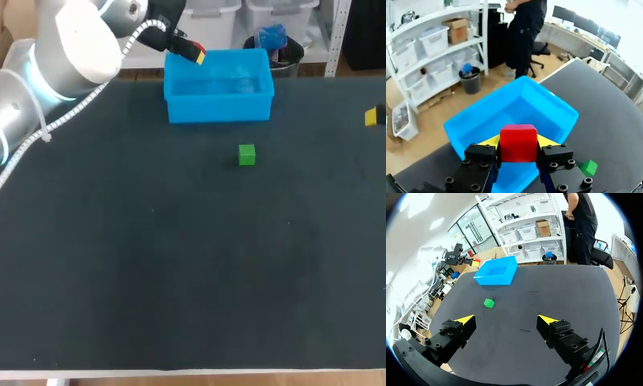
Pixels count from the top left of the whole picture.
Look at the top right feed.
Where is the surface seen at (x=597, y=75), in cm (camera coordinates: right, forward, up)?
(48.2, 49.7, 12.0)

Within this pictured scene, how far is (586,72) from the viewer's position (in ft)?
1.625

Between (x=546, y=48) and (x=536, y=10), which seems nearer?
(x=536, y=10)

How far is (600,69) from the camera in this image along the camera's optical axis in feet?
3.668

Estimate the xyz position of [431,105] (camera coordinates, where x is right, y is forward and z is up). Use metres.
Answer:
(-1.051, 1.086, -0.121)

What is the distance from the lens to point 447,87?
3.929ft

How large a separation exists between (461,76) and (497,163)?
1.196 metres

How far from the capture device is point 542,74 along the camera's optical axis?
1.700m

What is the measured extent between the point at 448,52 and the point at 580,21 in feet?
9.124

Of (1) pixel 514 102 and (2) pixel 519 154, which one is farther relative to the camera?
(1) pixel 514 102

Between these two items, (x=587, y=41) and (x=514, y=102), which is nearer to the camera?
(x=514, y=102)

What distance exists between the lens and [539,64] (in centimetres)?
189.8

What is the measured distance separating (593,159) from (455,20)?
1544 mm

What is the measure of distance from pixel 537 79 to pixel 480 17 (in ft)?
4.108

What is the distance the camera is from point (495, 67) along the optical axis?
1.707 m

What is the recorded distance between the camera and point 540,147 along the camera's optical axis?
3.22 inches

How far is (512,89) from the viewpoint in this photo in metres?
0.266
